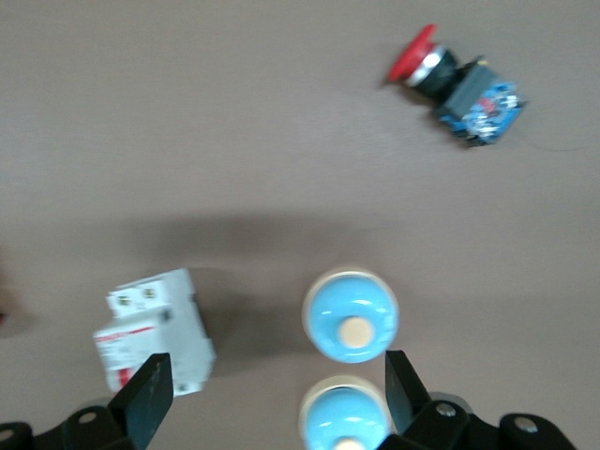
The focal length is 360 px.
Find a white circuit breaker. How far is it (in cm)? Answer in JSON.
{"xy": [155, 309], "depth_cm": 21.8}
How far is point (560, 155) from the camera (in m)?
0.245
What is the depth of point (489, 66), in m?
0.239
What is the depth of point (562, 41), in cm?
23.6
